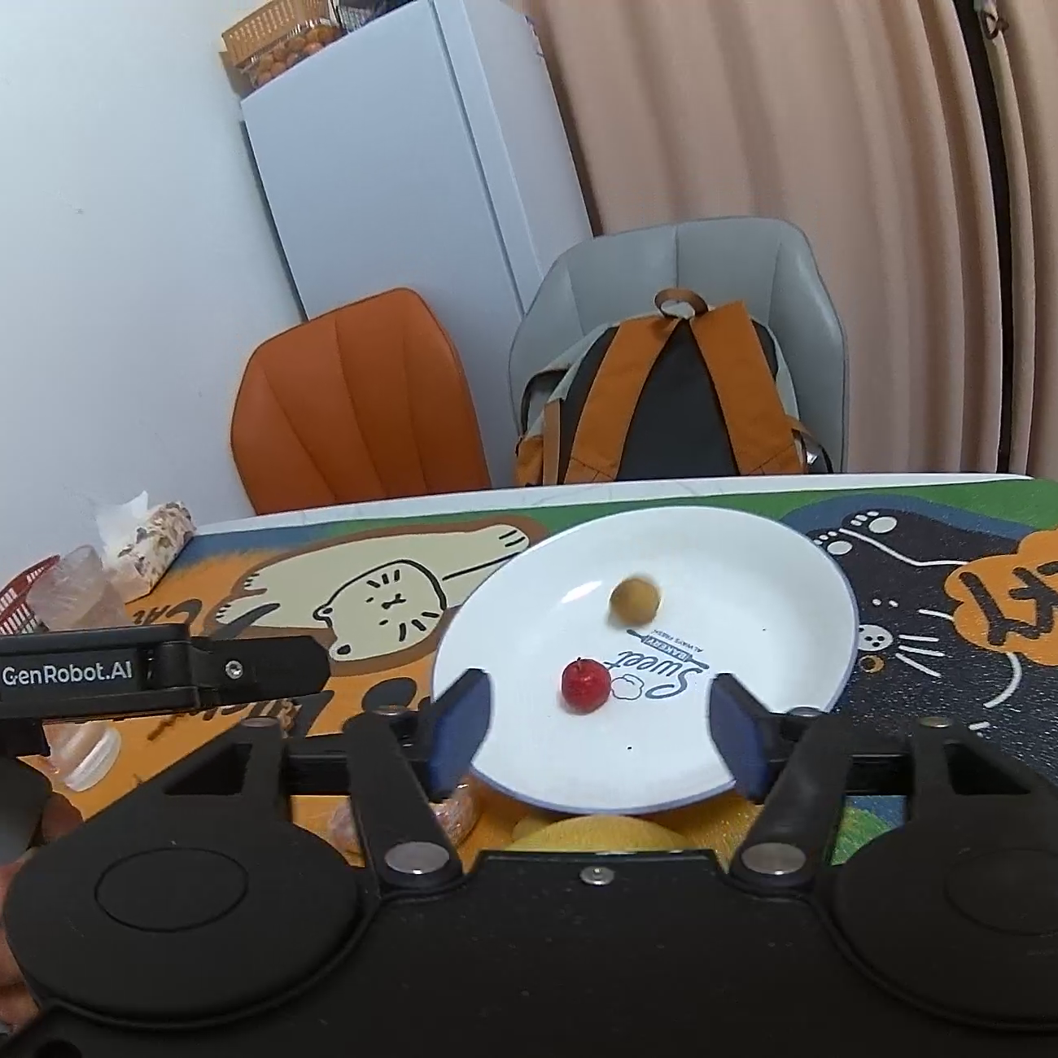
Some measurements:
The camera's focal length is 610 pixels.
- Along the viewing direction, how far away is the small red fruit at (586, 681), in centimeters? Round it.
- 29 cm
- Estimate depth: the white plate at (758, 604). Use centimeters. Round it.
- 32 cm
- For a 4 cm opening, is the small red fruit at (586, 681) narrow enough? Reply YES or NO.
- YES
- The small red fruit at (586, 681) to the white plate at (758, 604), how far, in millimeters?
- 101 mm
